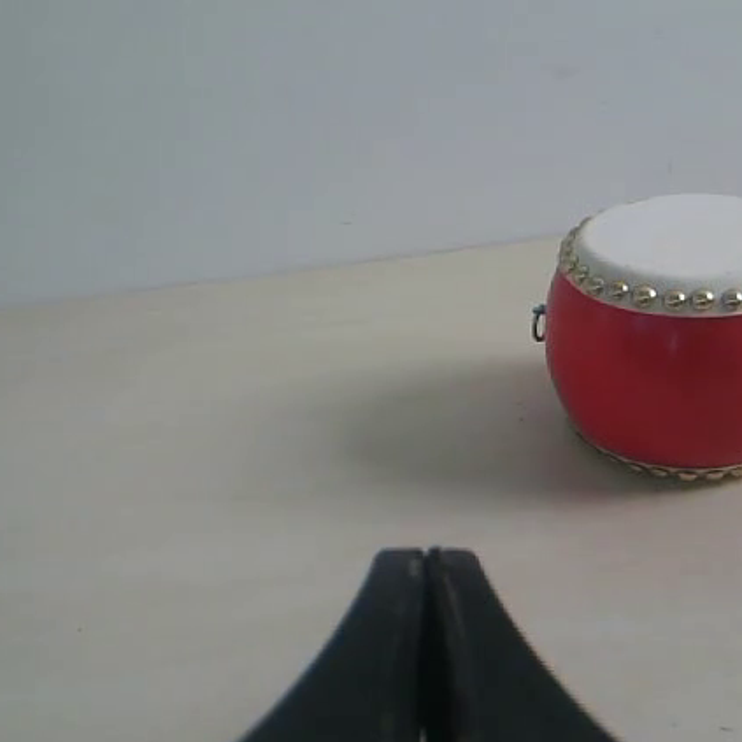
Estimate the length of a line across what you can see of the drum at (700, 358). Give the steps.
Physical span ≈ 14.4 cm
Opposite edges: (659, 197), (730, 476)
Span in pixels = sqrt((730 - 659)^2 + (476 - 197)^2) = 288 px
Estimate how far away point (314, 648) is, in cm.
35.5
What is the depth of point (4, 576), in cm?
41.5
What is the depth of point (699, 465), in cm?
40.2
